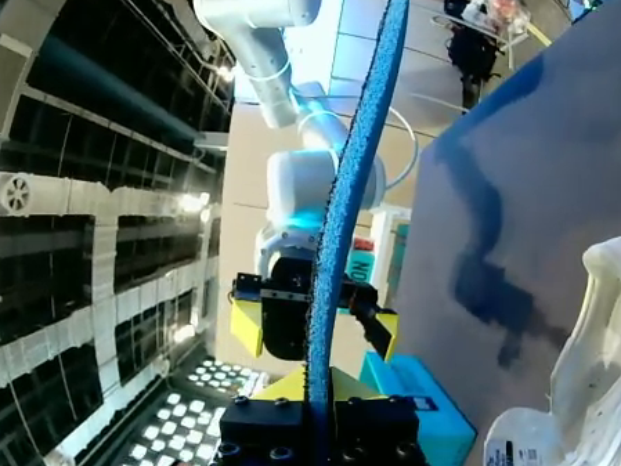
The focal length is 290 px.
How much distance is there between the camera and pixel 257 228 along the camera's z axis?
227.8cm

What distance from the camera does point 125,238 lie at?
5188mm

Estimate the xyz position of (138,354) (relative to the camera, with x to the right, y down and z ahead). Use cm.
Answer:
(-416.6, 281.9, 571.3)

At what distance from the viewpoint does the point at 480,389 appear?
37.1 cm

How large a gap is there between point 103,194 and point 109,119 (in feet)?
4.524

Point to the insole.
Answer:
[343,195]

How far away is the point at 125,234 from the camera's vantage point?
5156mm

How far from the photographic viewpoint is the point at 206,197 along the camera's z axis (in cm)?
740.2

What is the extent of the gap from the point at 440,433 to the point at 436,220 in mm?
562

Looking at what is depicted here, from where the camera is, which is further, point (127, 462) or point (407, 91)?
point (127, 462)

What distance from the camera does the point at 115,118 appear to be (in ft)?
13.999

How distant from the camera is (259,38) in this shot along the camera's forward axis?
1.343 ft

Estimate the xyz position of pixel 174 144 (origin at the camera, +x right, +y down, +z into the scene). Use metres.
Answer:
(-3.162, -2.117, 6.125)

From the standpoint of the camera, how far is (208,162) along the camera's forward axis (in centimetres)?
719.5

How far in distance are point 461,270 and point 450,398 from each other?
26.8 cm

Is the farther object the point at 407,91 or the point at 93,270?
the point at 93,270

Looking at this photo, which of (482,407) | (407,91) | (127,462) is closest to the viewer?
(482,407)

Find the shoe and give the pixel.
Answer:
(599, 390)

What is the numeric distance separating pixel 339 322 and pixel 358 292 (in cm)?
225.2
